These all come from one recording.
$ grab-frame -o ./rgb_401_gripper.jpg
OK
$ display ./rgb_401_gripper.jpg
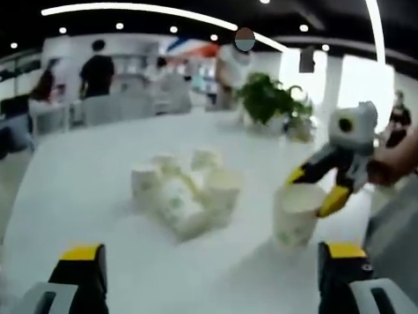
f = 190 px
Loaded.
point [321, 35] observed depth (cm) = 337.8
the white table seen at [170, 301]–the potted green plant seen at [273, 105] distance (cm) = 85.2
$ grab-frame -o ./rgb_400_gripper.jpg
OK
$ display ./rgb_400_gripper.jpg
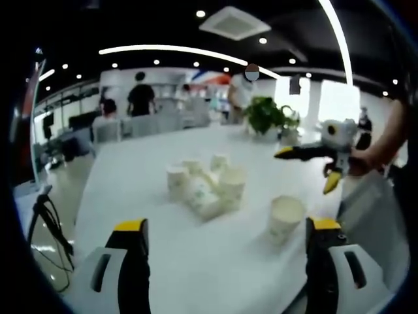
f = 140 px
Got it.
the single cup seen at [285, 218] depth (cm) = 19.8
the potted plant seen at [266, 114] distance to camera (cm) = 81.2
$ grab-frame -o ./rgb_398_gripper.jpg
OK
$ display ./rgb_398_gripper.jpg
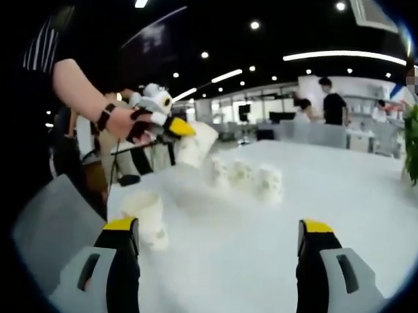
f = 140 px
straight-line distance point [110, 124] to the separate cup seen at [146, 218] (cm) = 24.8
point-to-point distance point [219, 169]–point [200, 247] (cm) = 24.8
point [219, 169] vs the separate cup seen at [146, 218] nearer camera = separate cup seen at [146, 218]
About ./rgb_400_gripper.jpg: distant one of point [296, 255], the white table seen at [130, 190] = white table seen at [130, 190]
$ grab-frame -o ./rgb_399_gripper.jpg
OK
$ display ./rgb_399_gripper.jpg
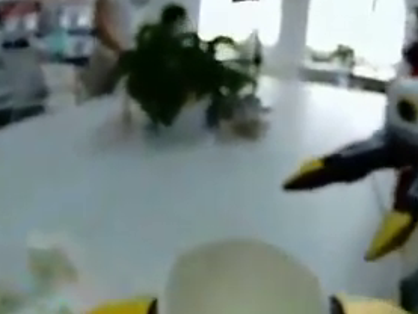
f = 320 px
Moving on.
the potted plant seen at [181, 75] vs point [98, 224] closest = point [98, 224]
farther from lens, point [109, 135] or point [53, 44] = point [53, 44]
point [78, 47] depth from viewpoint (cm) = 476.9
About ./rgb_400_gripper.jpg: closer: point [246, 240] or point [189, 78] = point [246, 240]
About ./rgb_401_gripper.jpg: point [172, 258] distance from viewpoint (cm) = 23.3
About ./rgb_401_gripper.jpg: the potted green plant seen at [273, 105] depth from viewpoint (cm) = 82.8
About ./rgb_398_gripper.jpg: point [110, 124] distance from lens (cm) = 28.3
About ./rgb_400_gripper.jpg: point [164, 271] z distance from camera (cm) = 15.8
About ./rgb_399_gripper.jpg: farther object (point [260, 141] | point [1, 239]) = point [260, 141]
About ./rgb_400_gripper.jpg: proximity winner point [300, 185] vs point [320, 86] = point [300, 185]
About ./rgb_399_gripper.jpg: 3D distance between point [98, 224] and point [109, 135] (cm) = 45.7
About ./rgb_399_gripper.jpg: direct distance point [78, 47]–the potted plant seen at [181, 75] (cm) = 479.2
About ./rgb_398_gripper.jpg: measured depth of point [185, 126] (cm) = 26.6
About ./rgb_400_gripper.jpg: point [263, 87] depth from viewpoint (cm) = 558.2
